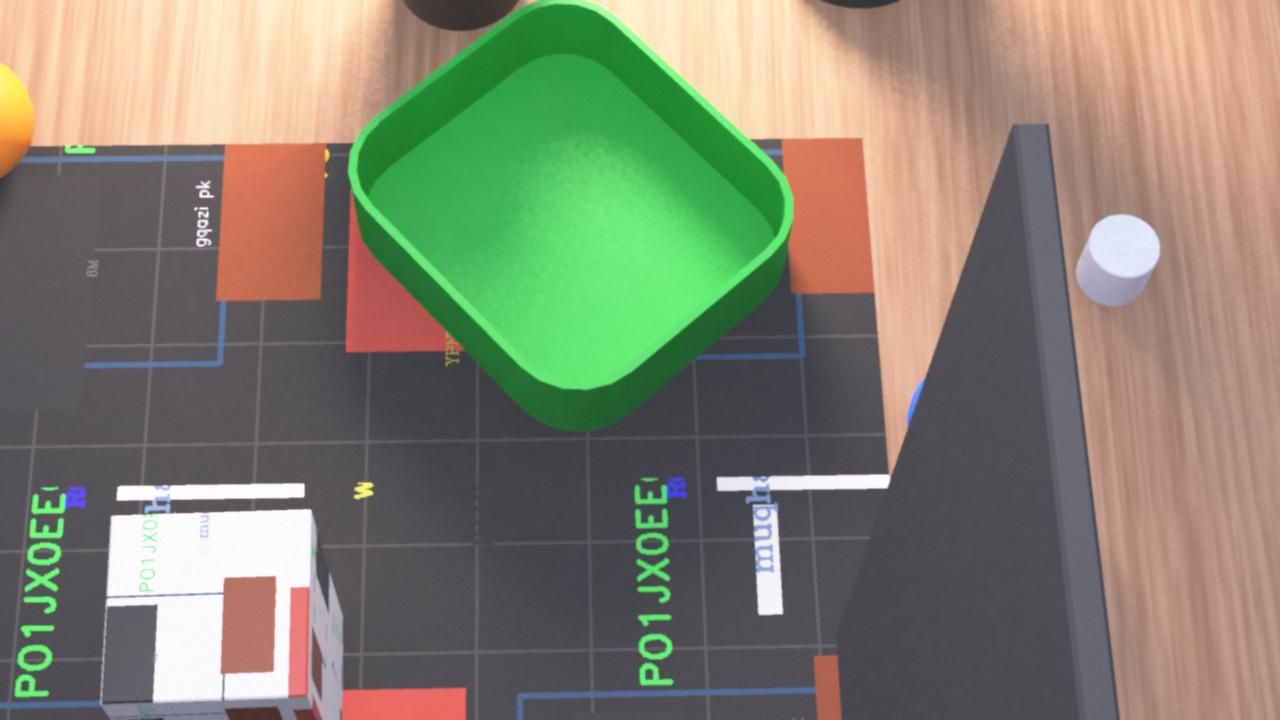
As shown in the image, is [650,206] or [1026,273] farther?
[650,206]

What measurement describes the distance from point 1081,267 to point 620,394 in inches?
8.77

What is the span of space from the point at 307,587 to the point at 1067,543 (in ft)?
1.390

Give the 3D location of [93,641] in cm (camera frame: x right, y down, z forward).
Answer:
(-23.0, 11.8, 94.2)

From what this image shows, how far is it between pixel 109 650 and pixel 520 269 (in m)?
0.290

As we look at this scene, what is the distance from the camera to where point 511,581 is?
95.8 cm

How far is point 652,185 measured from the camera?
3.403 feet

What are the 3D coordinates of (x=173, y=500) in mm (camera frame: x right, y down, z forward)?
(-202, 61, 969)

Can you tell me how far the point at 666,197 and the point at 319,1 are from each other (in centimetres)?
19.8

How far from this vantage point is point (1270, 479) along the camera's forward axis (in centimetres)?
98.7

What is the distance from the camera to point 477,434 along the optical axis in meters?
0.986

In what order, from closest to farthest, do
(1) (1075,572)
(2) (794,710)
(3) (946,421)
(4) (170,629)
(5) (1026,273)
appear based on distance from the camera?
1. (1) (1075,572)
2. (5) (1026,273)
3. (3) (946,421)
4. (4) (170,629)
5. (2) (794,710)

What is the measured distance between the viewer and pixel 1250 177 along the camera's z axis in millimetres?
1052

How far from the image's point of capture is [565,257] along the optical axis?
102.0 cm

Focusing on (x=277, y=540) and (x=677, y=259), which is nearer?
(x=277, y=540)

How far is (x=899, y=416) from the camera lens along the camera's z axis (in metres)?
0.995

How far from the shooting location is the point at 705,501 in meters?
0.975
